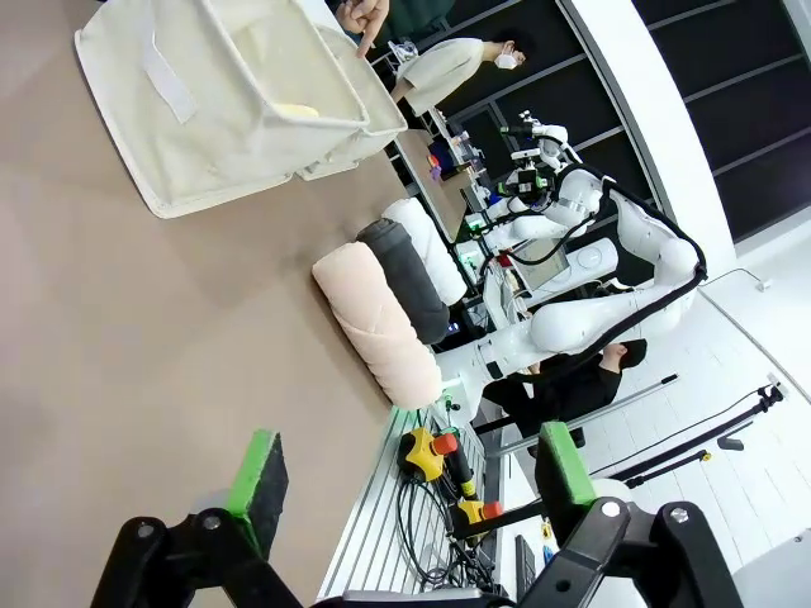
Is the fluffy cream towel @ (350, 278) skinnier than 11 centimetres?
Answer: yep
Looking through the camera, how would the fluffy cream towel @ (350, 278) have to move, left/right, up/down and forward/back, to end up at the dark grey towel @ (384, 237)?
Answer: right: 3.2 centimetres / up: 6.9 centimetres / forward: 14.6 centimetres
